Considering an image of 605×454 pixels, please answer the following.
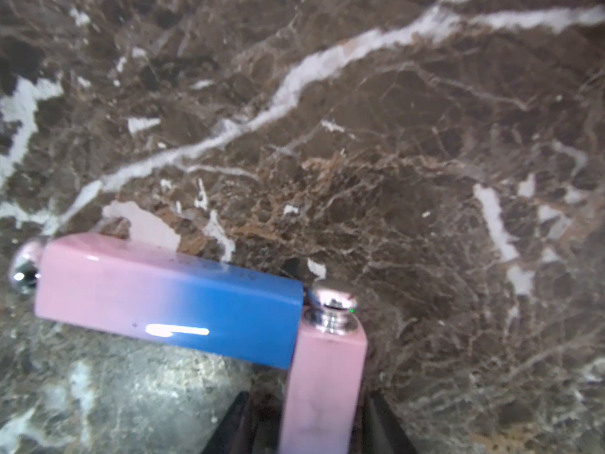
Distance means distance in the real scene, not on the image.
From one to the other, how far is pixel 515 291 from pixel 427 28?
87mm

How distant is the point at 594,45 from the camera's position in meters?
0.094

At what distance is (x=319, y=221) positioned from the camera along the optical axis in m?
0.099

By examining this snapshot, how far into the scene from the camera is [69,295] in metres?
0.081

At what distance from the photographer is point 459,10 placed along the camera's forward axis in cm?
9.3

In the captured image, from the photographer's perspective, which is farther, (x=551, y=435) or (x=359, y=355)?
(x=551, y=435)

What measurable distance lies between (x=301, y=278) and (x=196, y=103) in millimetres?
63

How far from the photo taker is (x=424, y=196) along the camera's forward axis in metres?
0.099

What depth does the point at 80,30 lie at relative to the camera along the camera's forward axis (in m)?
0.093

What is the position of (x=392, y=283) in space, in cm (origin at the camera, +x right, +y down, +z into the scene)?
(3.0, 1.8, 10.2)

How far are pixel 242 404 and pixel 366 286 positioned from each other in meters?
0.049

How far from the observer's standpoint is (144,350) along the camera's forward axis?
103 millimetres

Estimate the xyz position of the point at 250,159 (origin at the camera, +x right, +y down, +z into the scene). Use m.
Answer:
(-0.017, -0.021, 0.097)

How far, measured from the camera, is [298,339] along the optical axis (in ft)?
0.273

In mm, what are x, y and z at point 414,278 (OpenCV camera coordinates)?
(38, 16, 102)

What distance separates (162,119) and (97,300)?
0.053 metres

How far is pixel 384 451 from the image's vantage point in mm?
70

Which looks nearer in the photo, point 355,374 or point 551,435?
point 355,374

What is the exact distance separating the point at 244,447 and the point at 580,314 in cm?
11.5

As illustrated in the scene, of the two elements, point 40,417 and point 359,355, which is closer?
point 359,355

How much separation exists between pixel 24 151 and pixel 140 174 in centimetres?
3.7
